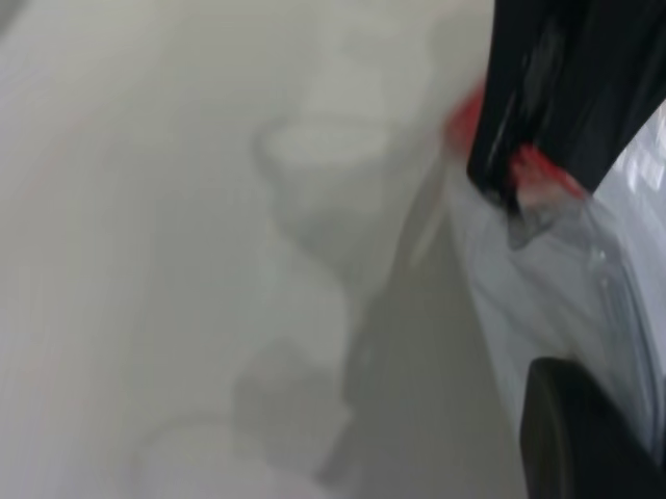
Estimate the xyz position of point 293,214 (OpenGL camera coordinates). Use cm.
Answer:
(-2.2, 2.0, -30.1)

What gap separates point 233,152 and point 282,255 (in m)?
0.065

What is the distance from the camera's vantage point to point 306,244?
0.961ft

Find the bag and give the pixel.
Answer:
(552, 292)

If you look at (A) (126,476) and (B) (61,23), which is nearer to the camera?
(A) (126,476)

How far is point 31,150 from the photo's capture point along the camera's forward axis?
309 mm

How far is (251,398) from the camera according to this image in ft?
0.828

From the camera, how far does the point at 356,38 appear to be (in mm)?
369

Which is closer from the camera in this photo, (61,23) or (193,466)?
(193,466)

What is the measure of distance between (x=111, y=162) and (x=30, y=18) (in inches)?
4.65

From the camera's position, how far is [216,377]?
25.6 centimetres

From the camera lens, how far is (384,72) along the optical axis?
35.7 centimetres

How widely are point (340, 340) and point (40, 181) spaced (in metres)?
0.160

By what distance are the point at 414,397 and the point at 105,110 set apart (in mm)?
210

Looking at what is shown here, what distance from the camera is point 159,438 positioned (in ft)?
0.791

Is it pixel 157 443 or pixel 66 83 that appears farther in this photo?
pixel 66 83

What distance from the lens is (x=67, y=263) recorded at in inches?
10.98

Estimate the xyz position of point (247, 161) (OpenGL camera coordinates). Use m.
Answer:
(-0.046, 0.047, -0.316)
